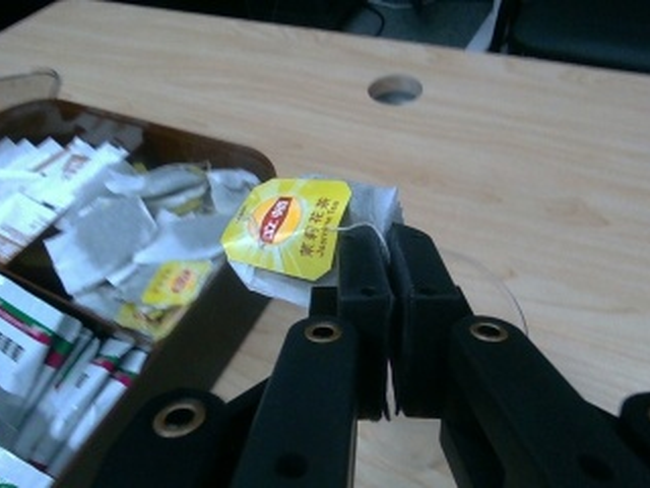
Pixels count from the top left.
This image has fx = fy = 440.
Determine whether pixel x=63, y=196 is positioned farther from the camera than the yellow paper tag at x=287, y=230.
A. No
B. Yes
B. Yes

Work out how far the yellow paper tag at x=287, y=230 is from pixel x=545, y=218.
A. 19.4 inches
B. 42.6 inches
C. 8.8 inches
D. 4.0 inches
C. 8.8 inches

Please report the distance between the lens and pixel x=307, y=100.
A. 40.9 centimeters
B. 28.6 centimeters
A. 40.9 centimeters

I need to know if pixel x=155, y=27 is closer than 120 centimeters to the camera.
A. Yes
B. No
A. Yes

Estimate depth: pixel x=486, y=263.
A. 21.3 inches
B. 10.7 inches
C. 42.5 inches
B. 10.7 inches

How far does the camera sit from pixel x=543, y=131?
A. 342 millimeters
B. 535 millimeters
A. 342 millimeters

